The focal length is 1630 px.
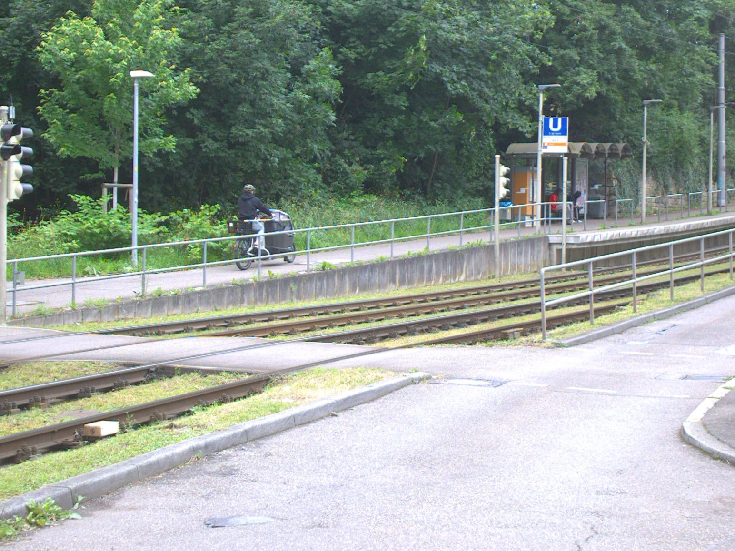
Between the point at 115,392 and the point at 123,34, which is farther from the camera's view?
the point at 123,34

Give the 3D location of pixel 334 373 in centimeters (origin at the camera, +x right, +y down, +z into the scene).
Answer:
(-33, 97, 1638)

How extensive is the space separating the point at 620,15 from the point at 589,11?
1448mm

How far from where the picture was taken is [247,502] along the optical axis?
374 inches

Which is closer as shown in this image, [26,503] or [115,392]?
[26,503]

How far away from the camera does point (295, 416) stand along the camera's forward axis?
510 inches

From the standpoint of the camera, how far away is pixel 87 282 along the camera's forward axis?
26.3m

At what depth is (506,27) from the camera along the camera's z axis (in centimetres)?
4966

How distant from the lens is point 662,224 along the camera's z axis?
2149 inches

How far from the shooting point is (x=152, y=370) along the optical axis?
17623 millimetres

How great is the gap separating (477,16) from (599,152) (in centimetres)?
1004

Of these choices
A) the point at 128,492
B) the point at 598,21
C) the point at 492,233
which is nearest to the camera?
the point at 128,492

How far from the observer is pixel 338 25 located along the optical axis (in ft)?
150

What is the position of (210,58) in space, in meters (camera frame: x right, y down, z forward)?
(-3.88, -5.31, 40.14)

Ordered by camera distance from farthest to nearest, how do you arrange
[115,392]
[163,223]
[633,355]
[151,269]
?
[163,223], [151,269], [633,355], [115,392]

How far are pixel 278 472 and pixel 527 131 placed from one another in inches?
1892

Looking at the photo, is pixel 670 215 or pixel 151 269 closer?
pixel 151 269

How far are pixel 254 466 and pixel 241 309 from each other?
742 inches

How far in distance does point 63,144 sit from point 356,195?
9.35 metres

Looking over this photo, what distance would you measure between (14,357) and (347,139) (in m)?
29.0

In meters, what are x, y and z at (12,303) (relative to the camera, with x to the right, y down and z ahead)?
(-5.86, 0.47, 26.88)

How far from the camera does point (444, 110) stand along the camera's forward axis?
4797cm

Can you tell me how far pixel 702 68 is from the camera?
6613cm
